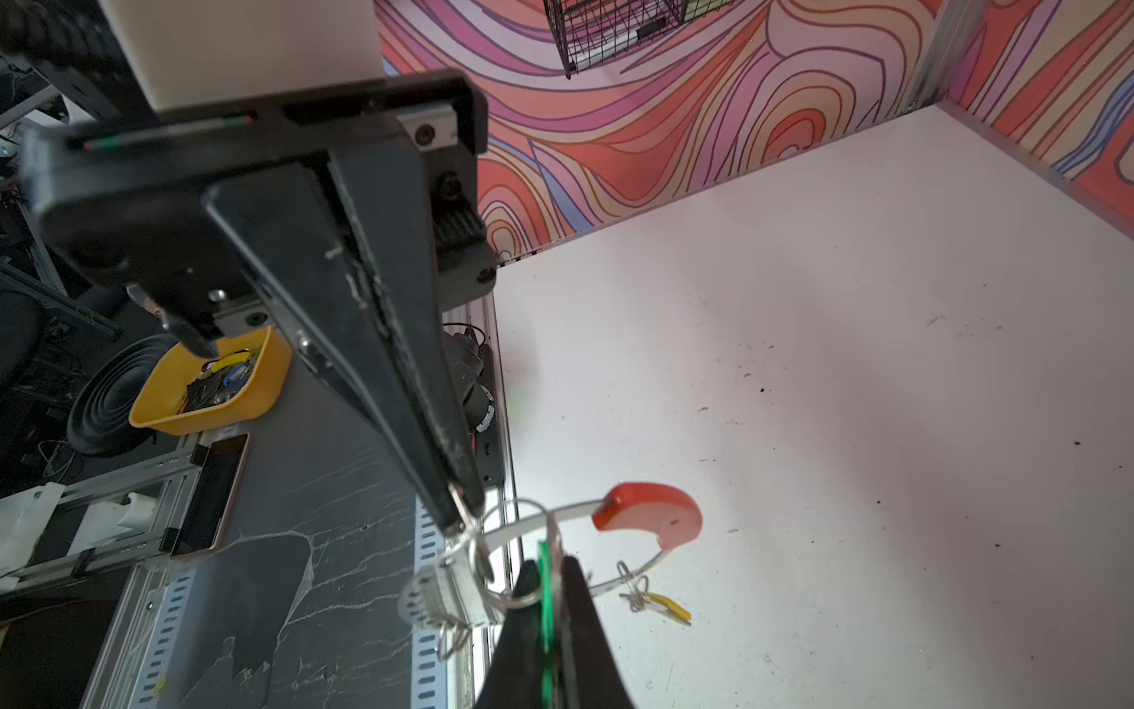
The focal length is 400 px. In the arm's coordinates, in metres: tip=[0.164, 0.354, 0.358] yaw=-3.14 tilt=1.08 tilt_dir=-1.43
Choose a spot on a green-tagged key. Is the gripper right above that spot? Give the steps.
Green-tagged key: pixel (546, 584)
Spot straight below the gripper: (635, 626)
Offset right in the image ≈ 0.005 m (as if seen from straight overhead; perspective puts the point's pixel left of the landing spot)
Offset up in the image ≈ -0.002 m
Image right, in the arm's axes = (cos(yaw), sin(yaw)) = (cos(-3.14), sin(-3.14)) = (-1.000, -0.002)
Image up, in the arm's axes = (-sin(yaw), cos(yaw)) = (0.002, -1.000)
Move = offset right · image right + offset up · image up = 0.005 · (-1.000, -0.002) + (-0.002) · (0.002, -1.000) = (-0.005, 0.002) m
New position = tip + move = (0.164, 0.354) + (-0.005, 0.002) = (0.159, 0.356) m
Length of the move = √((-0.005)² + 0.002²) = 0.005 m
Lined up (within 0.02 m)? 0.005 < 0.02, so yes
